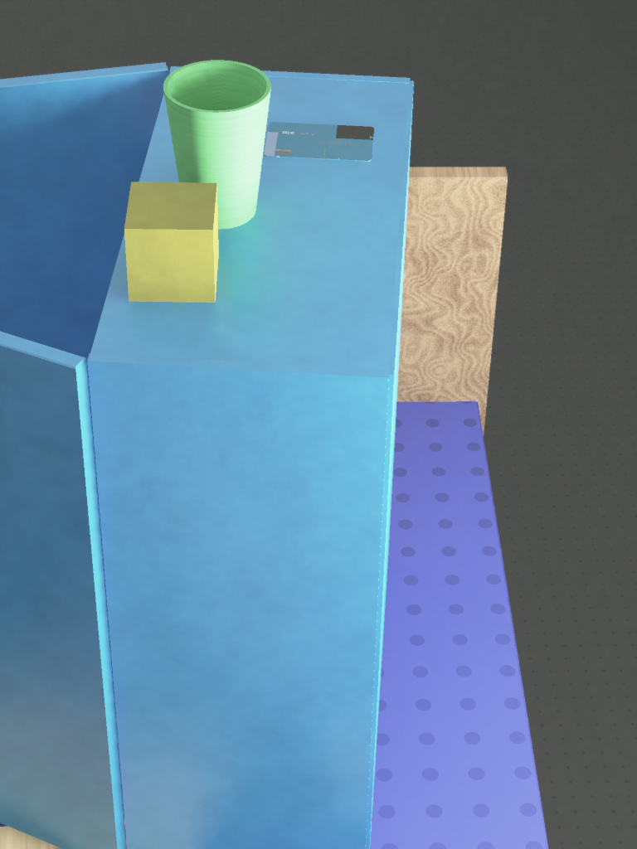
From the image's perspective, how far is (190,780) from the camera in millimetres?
1511

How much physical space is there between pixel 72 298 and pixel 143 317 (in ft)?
1.372

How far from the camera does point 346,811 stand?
152.1 cm

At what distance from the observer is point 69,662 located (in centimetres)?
143.6

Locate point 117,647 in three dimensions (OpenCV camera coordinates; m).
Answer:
(-0.156, 0.173, 1.417)

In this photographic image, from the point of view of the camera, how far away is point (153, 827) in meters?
1.553

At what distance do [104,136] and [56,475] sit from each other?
0.400 meters

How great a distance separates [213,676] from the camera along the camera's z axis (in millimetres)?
1430

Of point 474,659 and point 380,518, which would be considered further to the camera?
point 474,659

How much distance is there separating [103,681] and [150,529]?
16.4 cm

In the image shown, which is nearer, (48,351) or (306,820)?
(48,351)

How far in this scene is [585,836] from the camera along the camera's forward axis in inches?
98.95

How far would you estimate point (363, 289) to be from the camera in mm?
1312

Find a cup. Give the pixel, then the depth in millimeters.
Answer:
(220, 133), 1309 millimeters

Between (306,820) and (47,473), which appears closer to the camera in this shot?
(47,473)

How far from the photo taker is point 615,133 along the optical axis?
400.0cm

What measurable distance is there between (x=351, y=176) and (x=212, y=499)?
0.966 feet

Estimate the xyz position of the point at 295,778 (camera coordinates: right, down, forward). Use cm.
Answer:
(-1.9, 29.0, 149.9)
